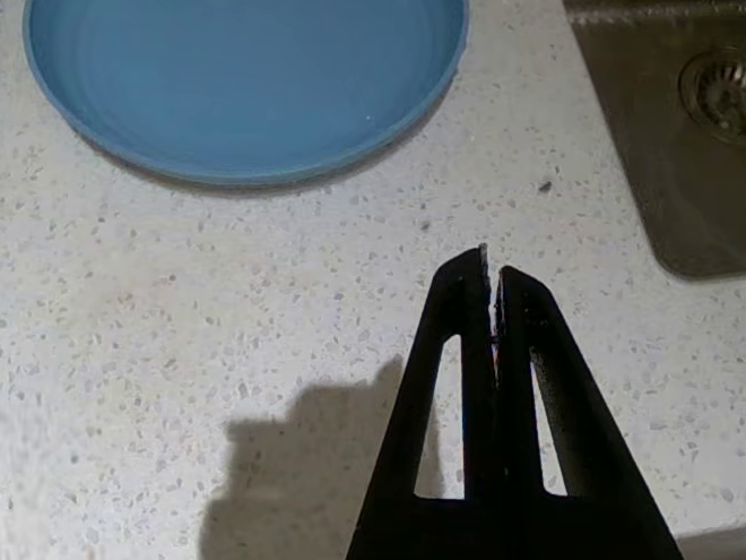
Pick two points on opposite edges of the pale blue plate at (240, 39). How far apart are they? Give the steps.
Actual size ~ 19.8 cm
Edges: (25, 39), (465, 39)
Size in the image = 465 - 25 = 440 px
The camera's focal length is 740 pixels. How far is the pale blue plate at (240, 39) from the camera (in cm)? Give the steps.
Depth = focal length * actual size / size in the image = 740 * 19.8 / 440 = 33.3 cm
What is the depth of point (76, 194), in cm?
32.0
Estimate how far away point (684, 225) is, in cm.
61.9
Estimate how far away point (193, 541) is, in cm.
26.0
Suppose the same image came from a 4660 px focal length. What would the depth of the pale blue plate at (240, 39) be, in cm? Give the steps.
Depth = focal length * actual size / size in the image = 4660 * 19.8 / 440 = 209.7 cm
